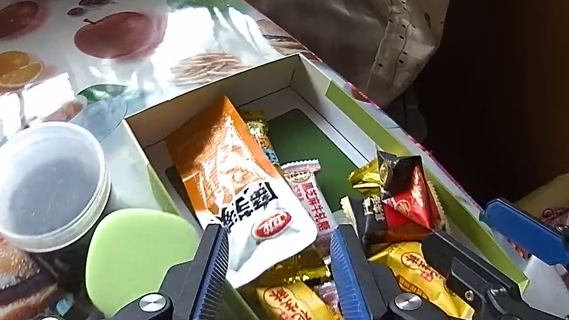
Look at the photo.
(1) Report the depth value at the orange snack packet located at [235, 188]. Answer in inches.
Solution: 7.7 inches, roughly.
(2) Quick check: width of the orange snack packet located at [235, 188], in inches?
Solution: 2.1 inches
